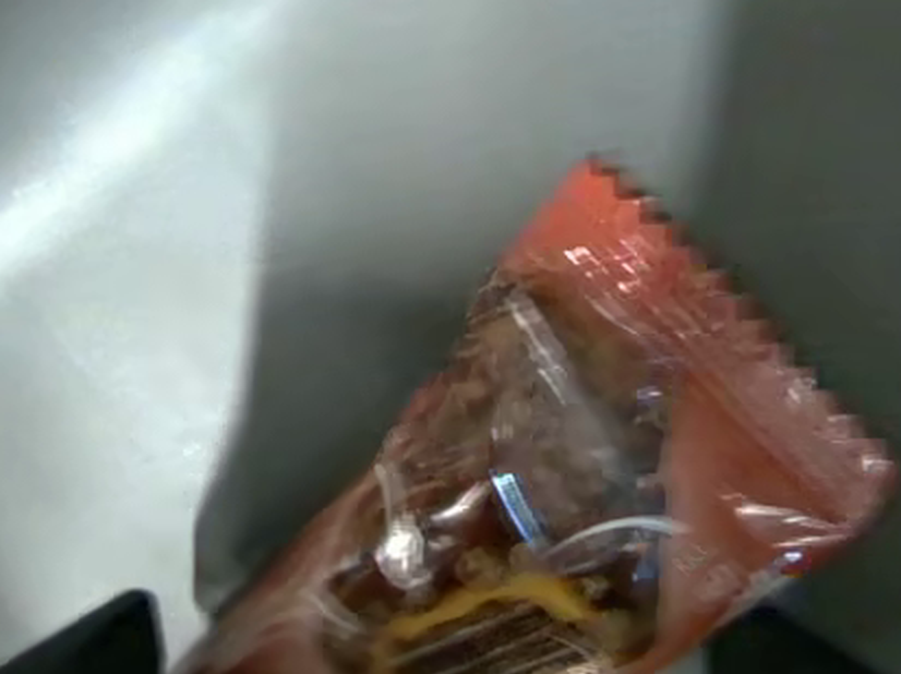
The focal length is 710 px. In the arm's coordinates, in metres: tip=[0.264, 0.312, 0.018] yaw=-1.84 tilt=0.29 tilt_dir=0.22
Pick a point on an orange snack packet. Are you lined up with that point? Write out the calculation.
Orange snack packet: pixel (579, 487)
Where the gripper would land: (426, 629)
Gap right in the image ≈ 0.019 m
Gap up in the image ≈ 0.023 m
Image right, in the arm's axes = (cos(yaw), sin(yaw)) = (cos(-1.84), sin(-1.84)) = (-0.266, -0.964)
Image up, in the arm's axes = (-sin(yaw), cos(yaw)) = (0.964, -0.266)
Move = gap right · image right + gap up · image up = 0.019 · (-0.266, -0.964) + 0.023 · (0.964, -0.266) = (0.017, -0.024) m
New position = tip + move = (0.264, 0.312) + (0.017, -0.024) = (0.281, 0.288) m
Distance to move = √(0.017² + (-0.024)²) = 0.029 m
Lined up (within 0.02 m)? 0.029 ≥ 0.02, so no
